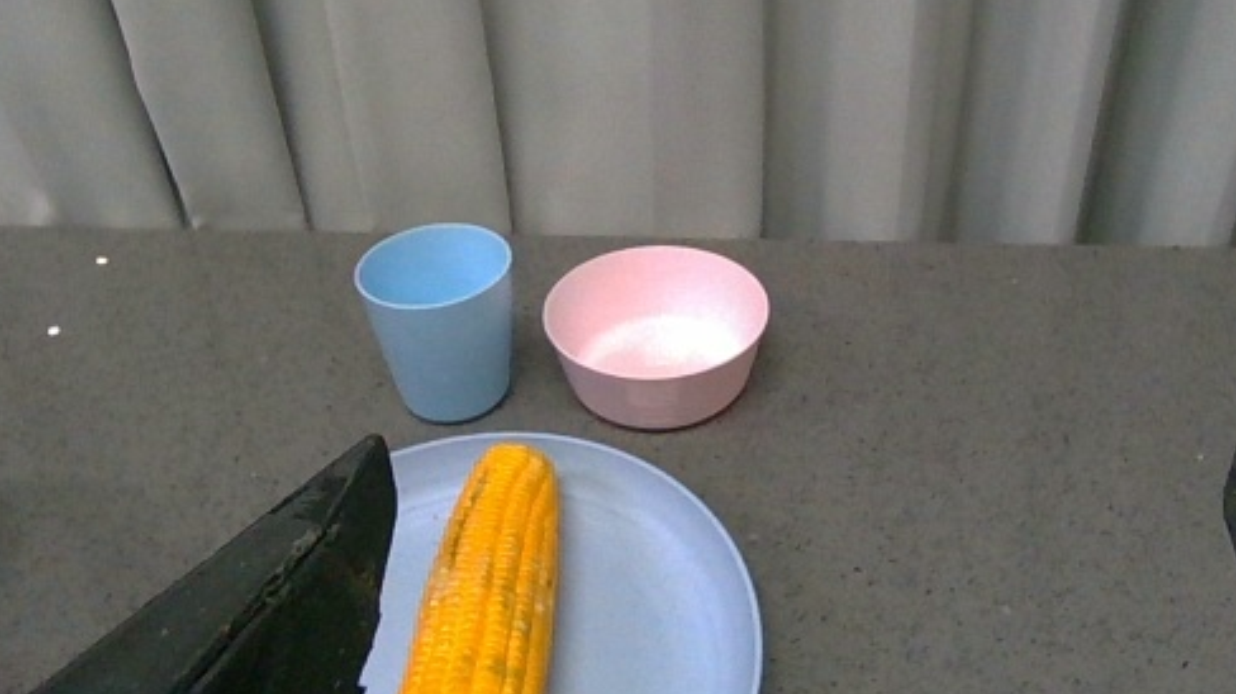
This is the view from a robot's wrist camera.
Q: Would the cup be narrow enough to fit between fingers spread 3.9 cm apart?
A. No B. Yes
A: A
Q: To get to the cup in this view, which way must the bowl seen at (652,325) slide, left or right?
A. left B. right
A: A
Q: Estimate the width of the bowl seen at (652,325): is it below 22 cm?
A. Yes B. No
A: A
